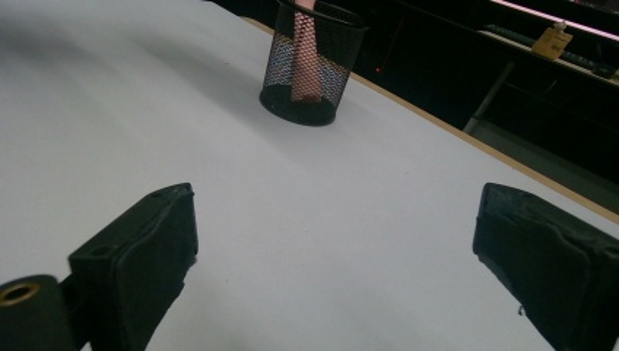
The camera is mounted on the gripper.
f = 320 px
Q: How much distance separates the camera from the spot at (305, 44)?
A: ~10.7 inches
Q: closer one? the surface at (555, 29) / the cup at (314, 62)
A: The cup at (314, 62)
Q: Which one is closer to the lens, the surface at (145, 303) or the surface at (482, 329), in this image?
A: The surface at (145, 303)
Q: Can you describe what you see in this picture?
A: Between my two dark gripper fingers I see a pale tabletop with a black mesh holder near its far edge, a pinkish object standing inside it, and a dark background beyond.
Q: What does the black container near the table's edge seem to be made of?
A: It seems to be made of black metal mesh.
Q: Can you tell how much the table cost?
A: No, I can't tell the table's price from this photo.
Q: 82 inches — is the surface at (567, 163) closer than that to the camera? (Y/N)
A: Y
